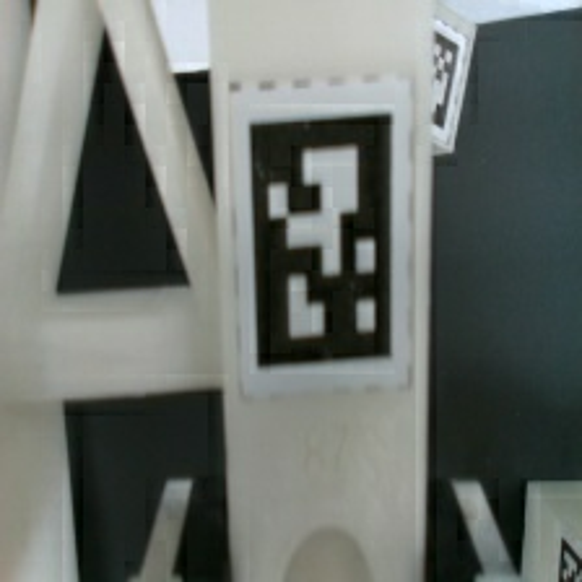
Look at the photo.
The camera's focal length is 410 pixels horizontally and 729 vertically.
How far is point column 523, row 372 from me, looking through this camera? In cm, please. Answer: 21.4
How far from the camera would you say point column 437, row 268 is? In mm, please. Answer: 206
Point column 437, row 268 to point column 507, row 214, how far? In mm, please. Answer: 38
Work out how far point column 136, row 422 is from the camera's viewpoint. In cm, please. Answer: 20.0
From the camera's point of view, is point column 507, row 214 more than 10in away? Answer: No.
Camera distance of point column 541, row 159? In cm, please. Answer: 20.6
